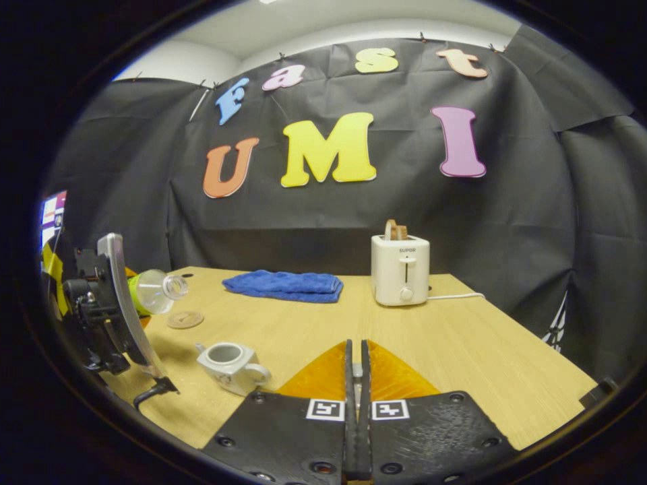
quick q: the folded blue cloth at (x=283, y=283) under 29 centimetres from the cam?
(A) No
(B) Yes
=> A
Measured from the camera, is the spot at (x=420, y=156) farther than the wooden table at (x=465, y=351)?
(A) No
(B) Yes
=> B
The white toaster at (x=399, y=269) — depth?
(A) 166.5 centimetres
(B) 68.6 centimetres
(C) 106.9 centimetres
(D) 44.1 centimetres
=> D
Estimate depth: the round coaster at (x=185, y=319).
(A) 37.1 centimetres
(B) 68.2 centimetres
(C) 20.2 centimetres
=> A
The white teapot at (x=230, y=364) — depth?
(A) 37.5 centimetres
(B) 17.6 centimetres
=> B
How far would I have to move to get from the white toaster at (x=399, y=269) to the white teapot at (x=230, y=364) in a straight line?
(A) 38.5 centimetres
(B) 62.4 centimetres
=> A
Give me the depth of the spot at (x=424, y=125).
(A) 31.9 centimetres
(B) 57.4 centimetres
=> B
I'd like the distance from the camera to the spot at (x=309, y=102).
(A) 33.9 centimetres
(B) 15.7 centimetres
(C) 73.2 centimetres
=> C
